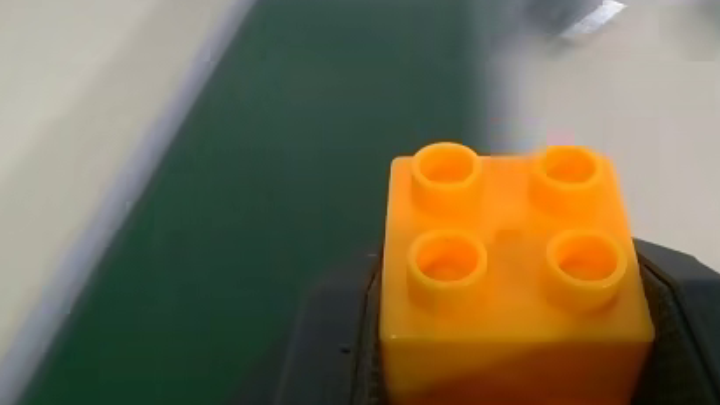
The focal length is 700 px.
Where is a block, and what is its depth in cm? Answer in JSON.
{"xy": [515, 376], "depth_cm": 7.6}
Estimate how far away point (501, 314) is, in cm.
7.5
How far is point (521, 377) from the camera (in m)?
0.076
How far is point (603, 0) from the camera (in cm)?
48.4
